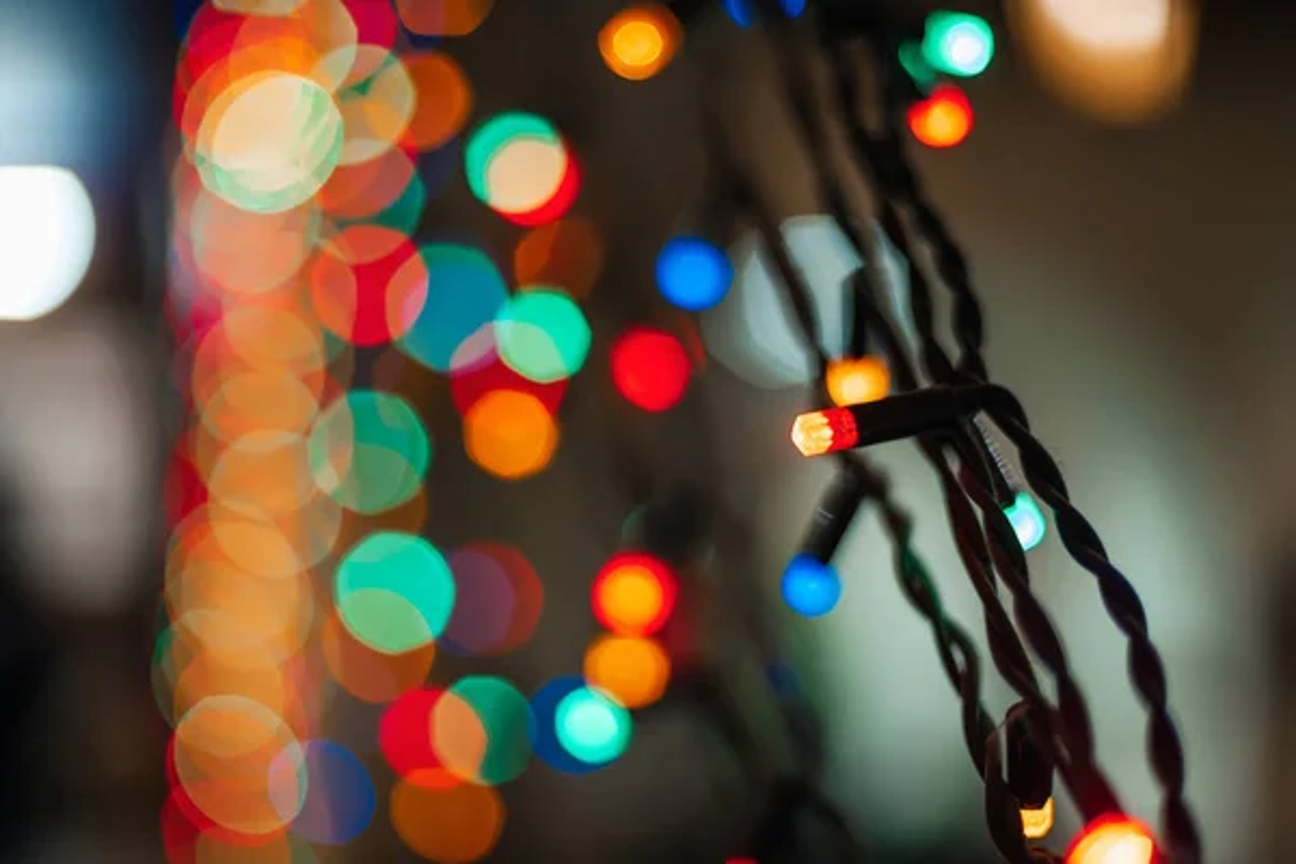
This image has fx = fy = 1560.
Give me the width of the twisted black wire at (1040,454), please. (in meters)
0.003 m
